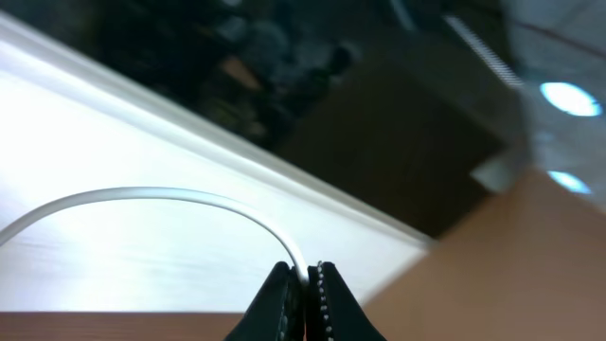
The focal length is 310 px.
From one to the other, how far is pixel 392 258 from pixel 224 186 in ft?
2.025

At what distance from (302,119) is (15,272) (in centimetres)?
48.5

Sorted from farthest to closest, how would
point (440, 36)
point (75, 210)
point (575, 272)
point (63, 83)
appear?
point (575, 272) → point (440, 36) → point (75, 210) → point (63, 83)

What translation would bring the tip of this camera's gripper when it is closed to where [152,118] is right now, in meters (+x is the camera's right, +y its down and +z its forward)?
(-0.164, -0.090, 0.237)

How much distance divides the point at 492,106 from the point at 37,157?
985mm

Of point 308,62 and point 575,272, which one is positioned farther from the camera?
point 575,272

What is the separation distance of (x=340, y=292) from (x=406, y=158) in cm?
79.9

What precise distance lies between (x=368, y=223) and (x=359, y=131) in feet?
0.688

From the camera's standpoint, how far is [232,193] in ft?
1.482

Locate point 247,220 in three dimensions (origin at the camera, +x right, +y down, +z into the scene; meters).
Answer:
(-0.094, 0.080, 0.504)

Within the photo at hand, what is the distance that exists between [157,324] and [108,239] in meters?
0.246

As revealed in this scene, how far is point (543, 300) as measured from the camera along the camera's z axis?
74.3 centimetres

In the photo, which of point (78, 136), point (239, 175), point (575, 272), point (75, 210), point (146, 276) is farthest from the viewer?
point (575, 272)

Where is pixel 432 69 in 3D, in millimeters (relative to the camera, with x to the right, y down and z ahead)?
(289, -231, 696)

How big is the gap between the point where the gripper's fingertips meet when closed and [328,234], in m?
0.554

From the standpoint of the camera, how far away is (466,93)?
0.783 meters

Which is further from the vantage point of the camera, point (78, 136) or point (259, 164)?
point (259, 164)

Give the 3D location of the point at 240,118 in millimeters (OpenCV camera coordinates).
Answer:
(-116, -94, 552)

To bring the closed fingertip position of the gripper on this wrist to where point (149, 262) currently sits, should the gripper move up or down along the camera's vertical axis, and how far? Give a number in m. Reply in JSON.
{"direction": "down", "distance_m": 0.106}

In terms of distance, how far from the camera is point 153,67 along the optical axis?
0.429m

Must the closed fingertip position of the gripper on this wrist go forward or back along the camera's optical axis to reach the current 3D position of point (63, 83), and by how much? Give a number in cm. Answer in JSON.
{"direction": "forward", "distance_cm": 18.0}

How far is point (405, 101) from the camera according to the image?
71.5 cm

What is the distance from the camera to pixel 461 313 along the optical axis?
849 mm

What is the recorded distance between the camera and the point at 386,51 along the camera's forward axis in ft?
2.023

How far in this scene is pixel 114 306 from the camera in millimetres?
497

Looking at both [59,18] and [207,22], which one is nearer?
[59,18]

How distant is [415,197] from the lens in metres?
0.935
